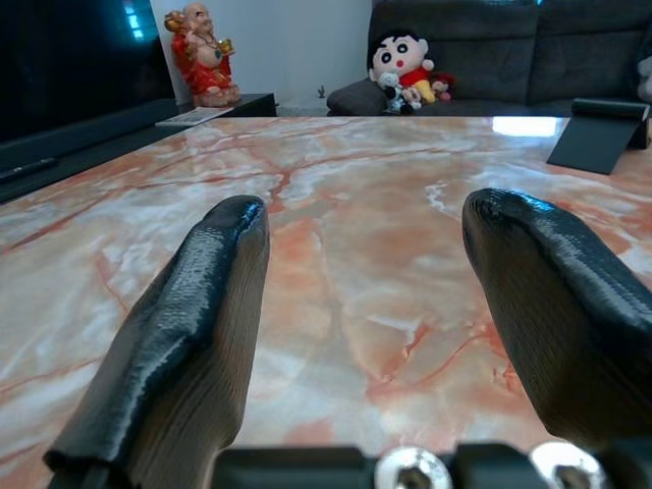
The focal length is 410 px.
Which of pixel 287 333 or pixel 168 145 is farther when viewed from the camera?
pixel 168 145

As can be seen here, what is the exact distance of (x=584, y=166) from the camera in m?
0.43

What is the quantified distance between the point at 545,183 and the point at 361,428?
32.8cm

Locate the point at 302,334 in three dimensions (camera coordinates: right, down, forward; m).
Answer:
(-0.012, 0.058, 0.252)

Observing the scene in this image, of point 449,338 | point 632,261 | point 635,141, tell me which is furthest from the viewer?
point 635,141

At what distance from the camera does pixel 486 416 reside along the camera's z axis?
19.1cm

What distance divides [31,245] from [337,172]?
32.8cm

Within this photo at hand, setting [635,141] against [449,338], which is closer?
[449,338]

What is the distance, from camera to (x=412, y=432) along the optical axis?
18.8 centimetres

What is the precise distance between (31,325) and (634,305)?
1.133 ft

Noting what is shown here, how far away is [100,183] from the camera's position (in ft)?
1.85

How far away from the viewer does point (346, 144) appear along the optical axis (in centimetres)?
59.3

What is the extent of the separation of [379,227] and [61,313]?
254 millimetres

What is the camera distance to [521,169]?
1.460 feet

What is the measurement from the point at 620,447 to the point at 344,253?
278 millimetres

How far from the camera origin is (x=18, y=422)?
21.9 centimetres

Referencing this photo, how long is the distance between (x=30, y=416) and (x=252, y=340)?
208 mm

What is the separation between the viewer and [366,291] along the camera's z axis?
283 millimetres

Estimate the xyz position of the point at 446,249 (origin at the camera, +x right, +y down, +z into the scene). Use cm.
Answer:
(9.6, 0.7, 31.9)

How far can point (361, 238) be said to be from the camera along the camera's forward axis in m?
0.35

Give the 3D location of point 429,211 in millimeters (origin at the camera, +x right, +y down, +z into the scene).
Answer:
(97, -26, 378)

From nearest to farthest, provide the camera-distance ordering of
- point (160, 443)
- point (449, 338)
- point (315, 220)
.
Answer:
point (160, 443) → point (449, 338) → point (315, 220)

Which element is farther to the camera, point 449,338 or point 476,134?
point 476,134
